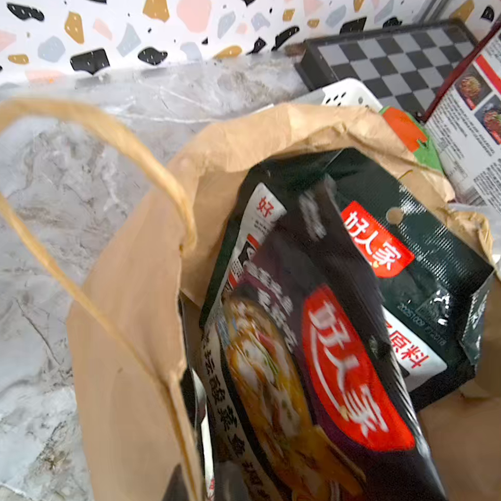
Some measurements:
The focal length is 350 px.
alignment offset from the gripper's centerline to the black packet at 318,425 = right 5.4cm, down 5.1cm
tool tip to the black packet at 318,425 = 9.9cm
